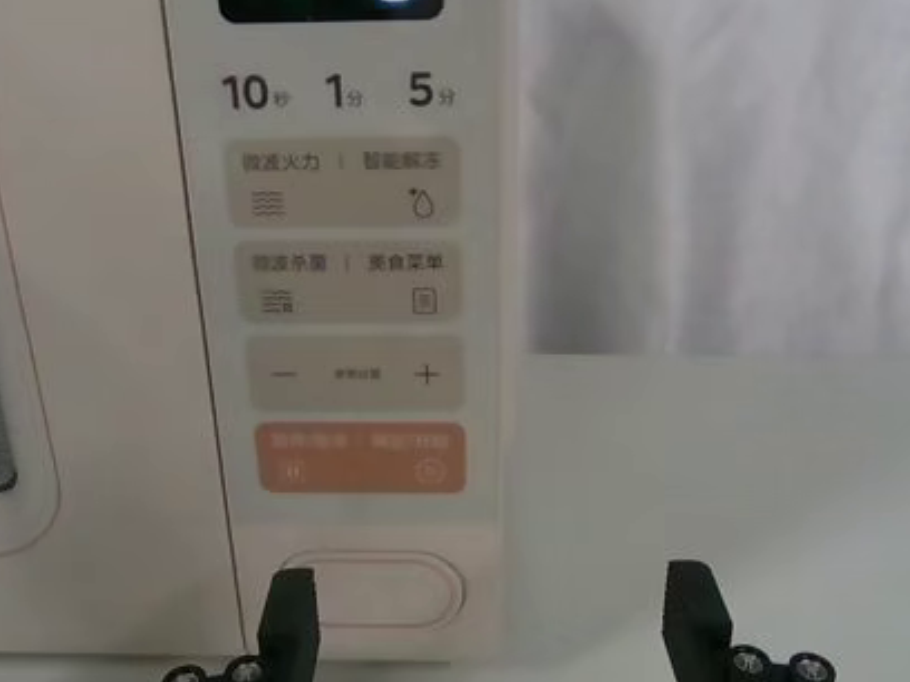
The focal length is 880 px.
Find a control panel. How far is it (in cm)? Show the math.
Pixel: (340, 206)
Endpoints: (194, 239), (507, 232)
Apparent size = √((507 − 194)² + (239 − 232)²) = 313 px
True size ≈ 7.9 cm
Distance = focal length × true size ÷ apparent size = 880 × 7.9 ÷ 313 = 22.2 cm
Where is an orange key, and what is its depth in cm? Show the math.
Pixel: (362, 460)
Endpoints: (257, 458), (465, 458)
Apparent size = 465 − 257 = 208 px
True size ≈ 5.8 cm
Distance = focal length × true size ÷ apparent size = 880 × 5.8 ÷ 208 = 24.5 cm
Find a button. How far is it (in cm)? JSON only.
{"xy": [382, 591], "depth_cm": 26.2}
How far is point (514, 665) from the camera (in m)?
0.292
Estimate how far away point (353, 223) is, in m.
0.221
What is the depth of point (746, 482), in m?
0.389
